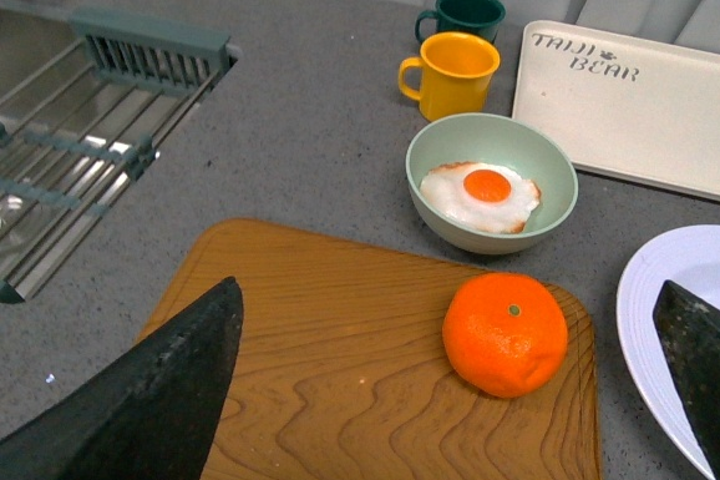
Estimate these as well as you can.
Is the breadth of the orange at (505, 327) smaller than 40 mm? Answer in JSON. -> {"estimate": false}
